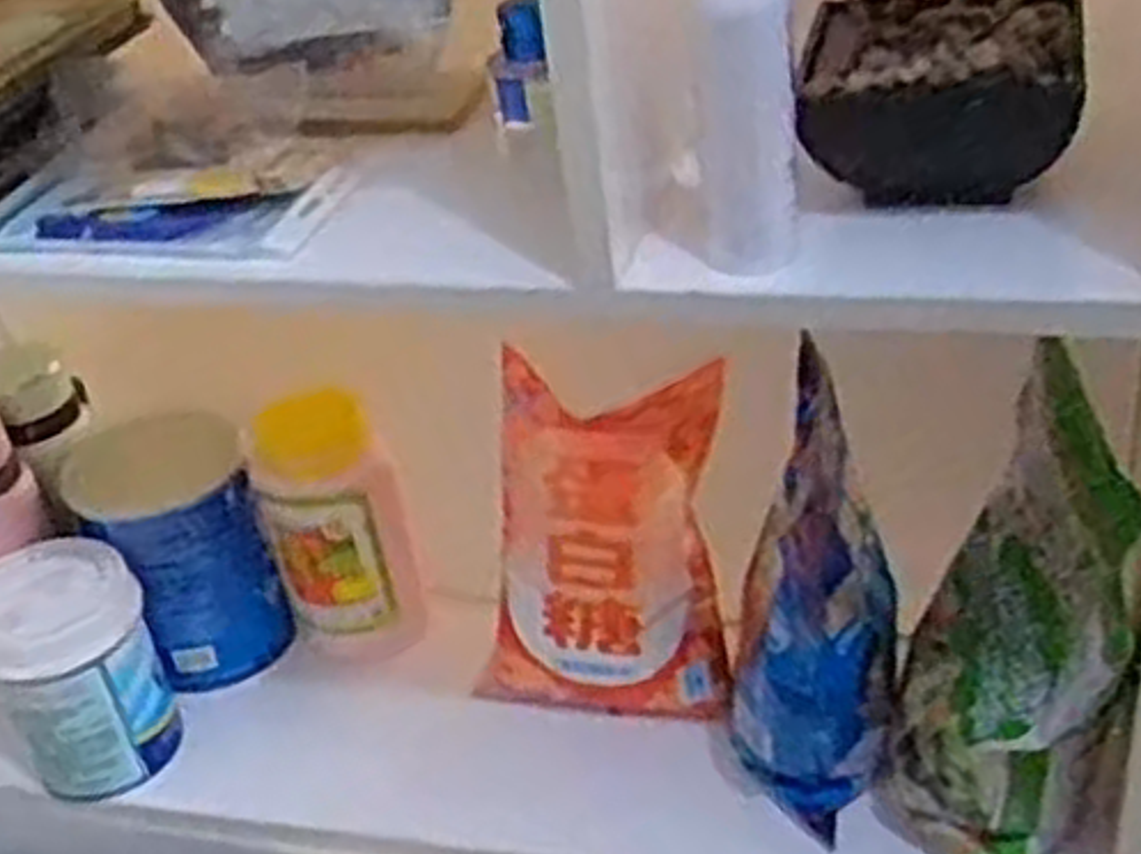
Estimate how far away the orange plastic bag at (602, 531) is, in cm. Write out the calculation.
Opposite edges: (517, 348), (517, 702)
Real size ≈ 23.4 cm
Size in pixels = 702 - 348 = 354 px
Focal length ≈ 1530 px
Distance from the camera = focal length × real size / size in pixels = 1530 × 23.4 / 354 = 101.1 cm
